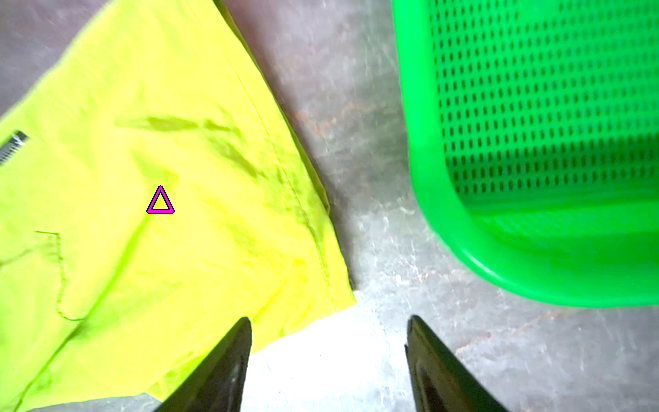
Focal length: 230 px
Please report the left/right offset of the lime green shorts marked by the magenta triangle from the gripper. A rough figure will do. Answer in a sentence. The left-right offset of the lime green shorts marked by the magenta triangle with respect to the end effector is 0.14 m to the left.
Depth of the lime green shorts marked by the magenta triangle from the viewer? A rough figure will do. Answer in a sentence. As far as I can tell, the lime green shorts marked by the magenta triangle is 0.20 m from the camera.
